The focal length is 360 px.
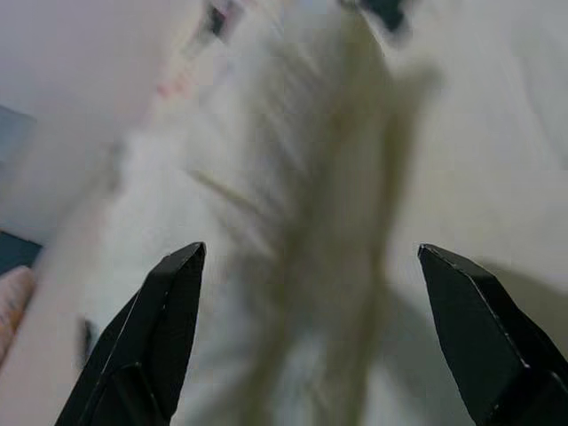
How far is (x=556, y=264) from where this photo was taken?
0.390ft

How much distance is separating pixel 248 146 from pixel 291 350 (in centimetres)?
7.7

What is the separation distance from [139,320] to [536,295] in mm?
123

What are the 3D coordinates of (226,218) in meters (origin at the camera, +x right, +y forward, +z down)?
(-0.020, 0.125, 0.004)

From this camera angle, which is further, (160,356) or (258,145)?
(258,145)

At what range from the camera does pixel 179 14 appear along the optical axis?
0.847 metres

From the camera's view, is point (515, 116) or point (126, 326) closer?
point (126, 326)

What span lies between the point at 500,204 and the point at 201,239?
116mm

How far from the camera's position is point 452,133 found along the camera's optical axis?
171mm

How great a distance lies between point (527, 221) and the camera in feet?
0.428

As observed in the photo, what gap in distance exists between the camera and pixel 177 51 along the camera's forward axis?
0.879 metres

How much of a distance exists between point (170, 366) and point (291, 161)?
3.26 inches

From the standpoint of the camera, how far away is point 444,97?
184 mm

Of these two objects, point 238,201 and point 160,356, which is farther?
point 238,201

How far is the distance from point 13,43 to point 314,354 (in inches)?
44.47

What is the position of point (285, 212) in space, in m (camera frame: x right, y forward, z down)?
(0.001, 0.131, 0.002)

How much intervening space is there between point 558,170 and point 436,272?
6.9cm

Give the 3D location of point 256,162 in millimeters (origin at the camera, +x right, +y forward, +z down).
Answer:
(-10, 131, -16)

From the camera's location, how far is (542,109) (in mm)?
142

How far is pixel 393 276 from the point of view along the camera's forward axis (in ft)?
0.524

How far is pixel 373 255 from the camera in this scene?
6.60 inches
